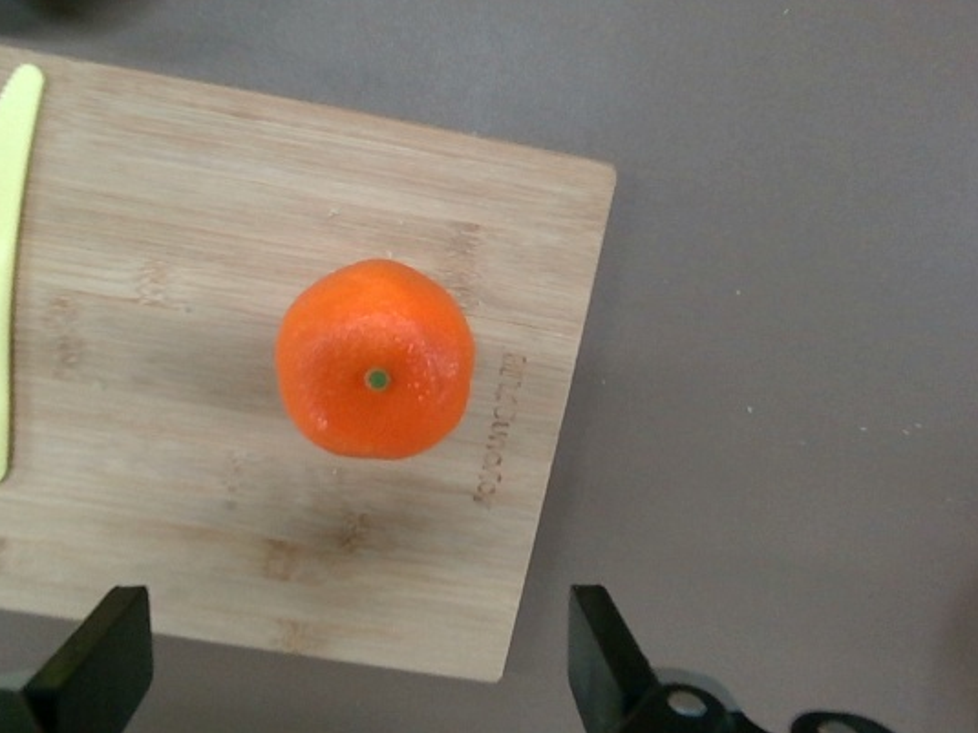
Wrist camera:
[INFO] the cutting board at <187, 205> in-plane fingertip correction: 78 millimeters to the left, 103 millimeters up
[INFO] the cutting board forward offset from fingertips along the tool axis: 130 millimeters
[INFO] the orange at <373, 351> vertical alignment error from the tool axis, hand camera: 50 millimeters up
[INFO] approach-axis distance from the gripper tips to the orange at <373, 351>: 76 millimeters
